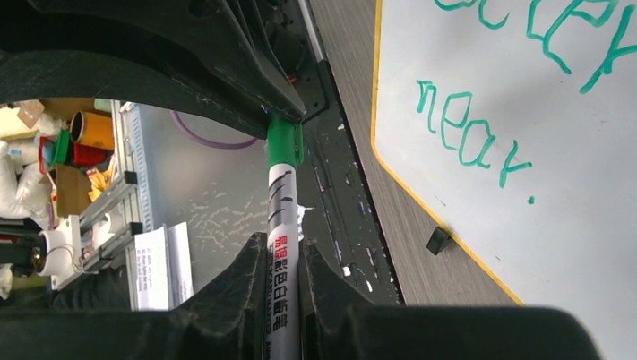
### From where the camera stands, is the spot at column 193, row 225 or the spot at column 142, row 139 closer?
The spot at column 193, row 225 is in front.

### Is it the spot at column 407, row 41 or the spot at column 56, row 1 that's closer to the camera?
The closer one is the spot at column 56, row 1.

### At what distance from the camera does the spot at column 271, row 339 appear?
Close to 99 mm.

